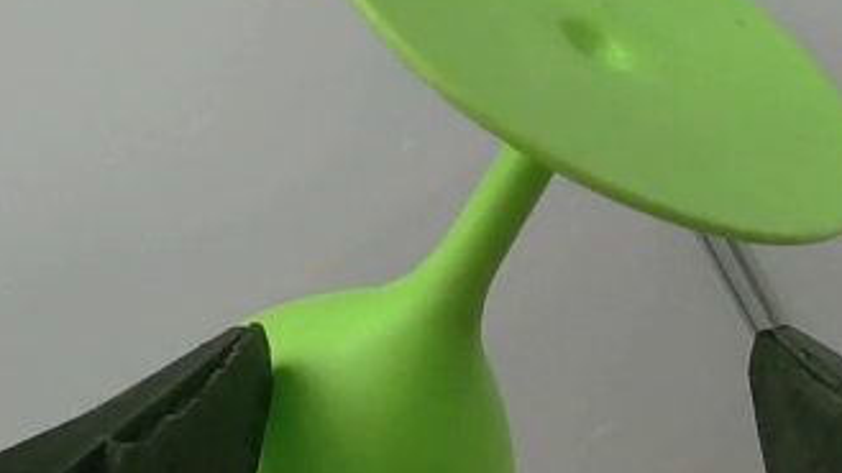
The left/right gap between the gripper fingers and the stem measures 0.8 cm left.
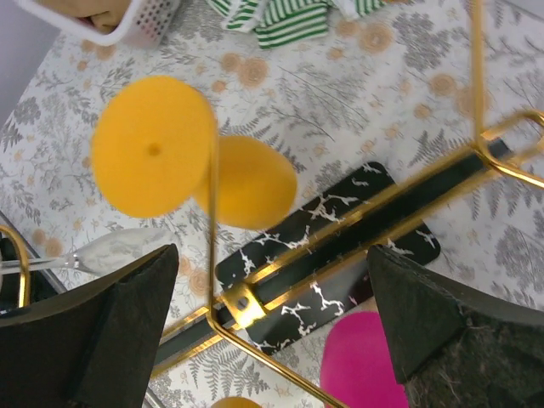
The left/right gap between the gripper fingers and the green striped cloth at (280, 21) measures 0.7 cm right.
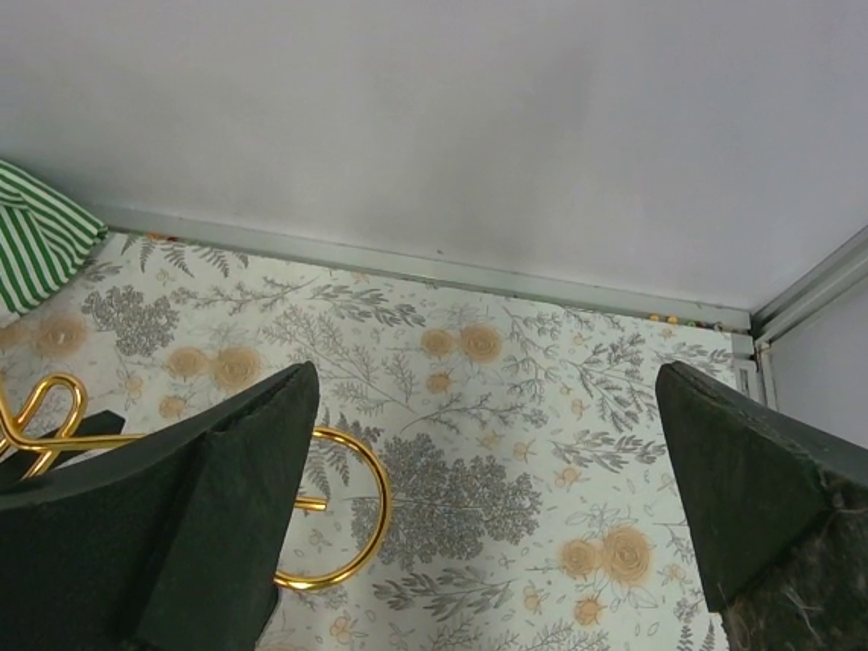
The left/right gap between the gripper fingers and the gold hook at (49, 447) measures 15.0 cm left.
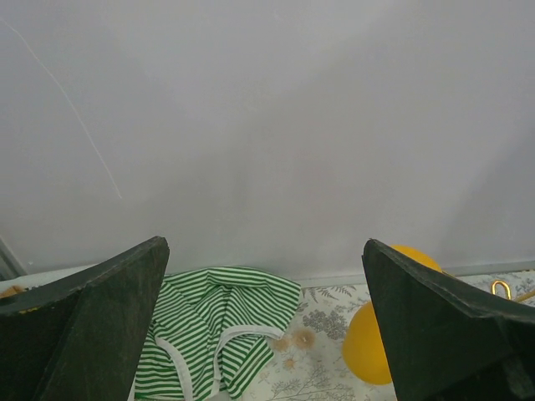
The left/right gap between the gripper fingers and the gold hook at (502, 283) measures 24.5 cm right.
